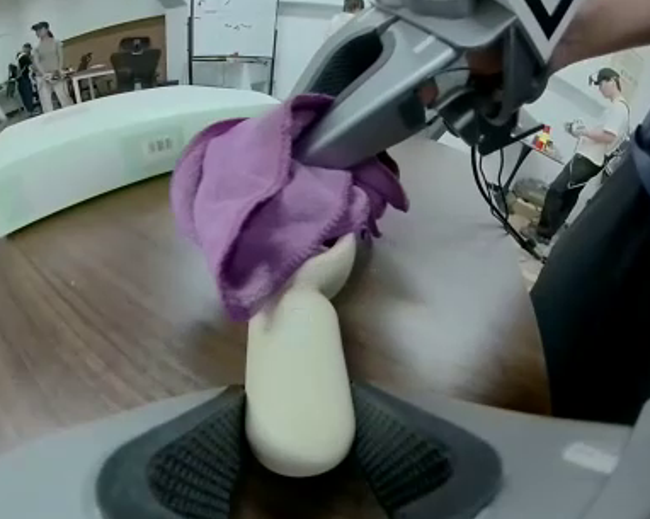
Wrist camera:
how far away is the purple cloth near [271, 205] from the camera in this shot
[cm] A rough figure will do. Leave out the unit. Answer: 11
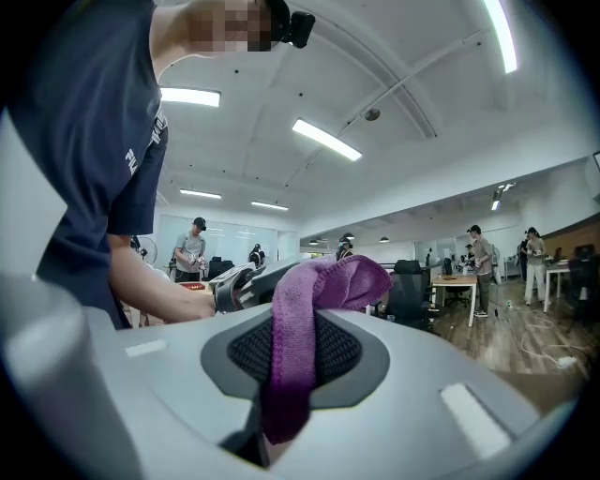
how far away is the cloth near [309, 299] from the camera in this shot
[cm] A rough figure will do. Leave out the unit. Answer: 9
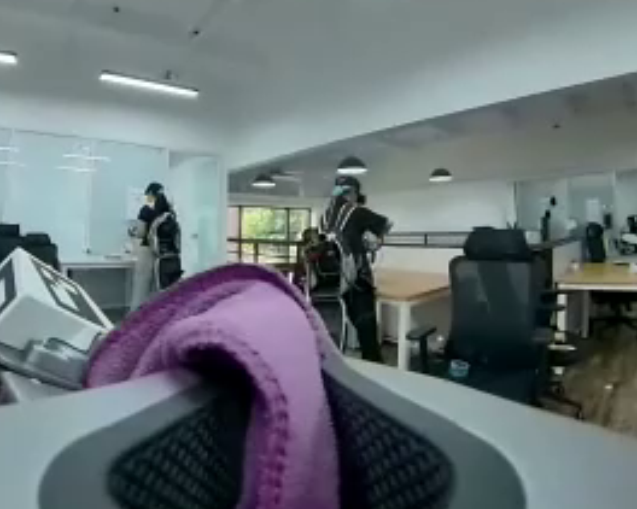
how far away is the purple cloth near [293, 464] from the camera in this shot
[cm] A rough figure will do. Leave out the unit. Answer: 9
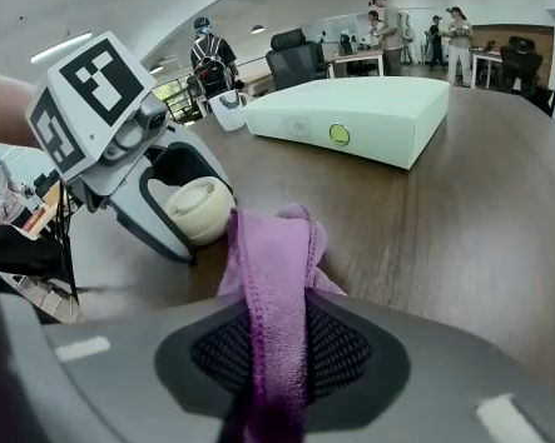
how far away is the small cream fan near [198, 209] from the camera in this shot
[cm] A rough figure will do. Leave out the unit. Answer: 16
